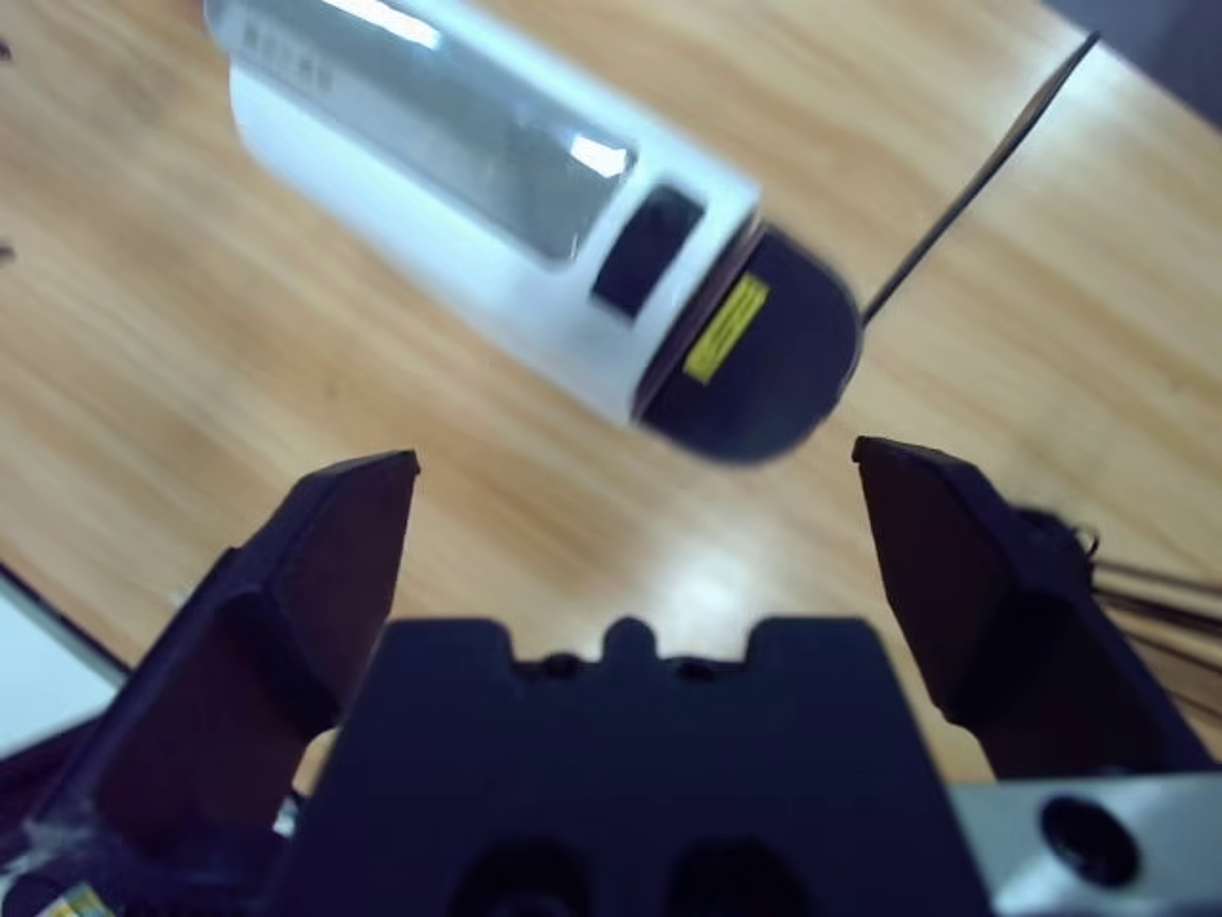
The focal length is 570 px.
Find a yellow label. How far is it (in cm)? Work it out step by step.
Pixel: (728, 325)
Opposite edges: (693, 376), (760, 281)
Apparent size = √((760 - 693)² + (376 - 281)²) = 116 px
True size ≈ 4.9 cm
Depth = focal length × true size / apparent size = 570 × 4.9 / 116 = 24.1 cm
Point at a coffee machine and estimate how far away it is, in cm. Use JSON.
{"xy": [478, 184], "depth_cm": 19.7}
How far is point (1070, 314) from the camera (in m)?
0.39
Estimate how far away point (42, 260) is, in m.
0.43
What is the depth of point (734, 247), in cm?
22.1
